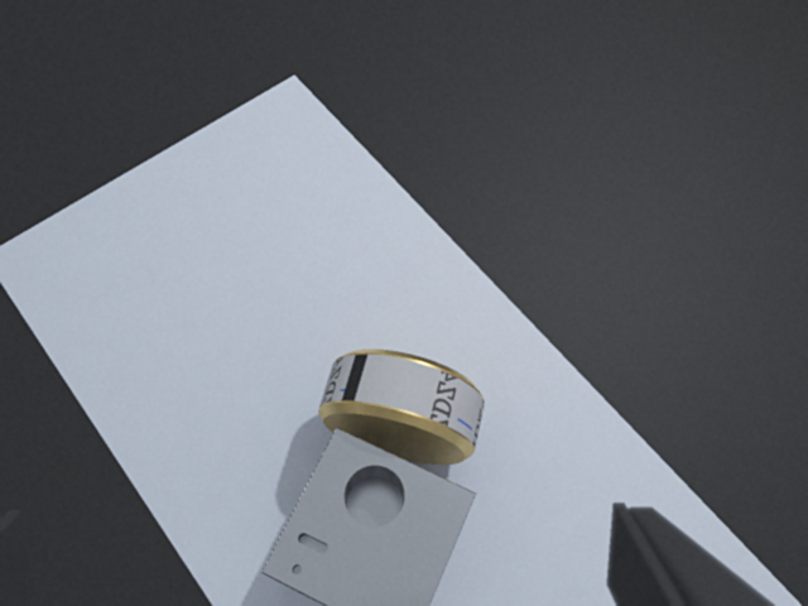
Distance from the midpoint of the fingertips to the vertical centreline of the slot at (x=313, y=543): 0.039m
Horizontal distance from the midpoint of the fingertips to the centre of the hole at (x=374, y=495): 0.053m
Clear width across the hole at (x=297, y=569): 0.004m
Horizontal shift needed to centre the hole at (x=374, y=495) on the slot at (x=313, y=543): 0.036m
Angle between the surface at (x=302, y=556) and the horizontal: 0°
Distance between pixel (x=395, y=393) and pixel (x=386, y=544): 0.071m
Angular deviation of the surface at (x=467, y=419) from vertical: 34°
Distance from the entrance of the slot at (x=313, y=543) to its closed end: 0.009m
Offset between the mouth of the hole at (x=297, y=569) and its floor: 0.006m
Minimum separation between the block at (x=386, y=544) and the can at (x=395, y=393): 0.005m
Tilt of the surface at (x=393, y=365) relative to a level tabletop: 10°
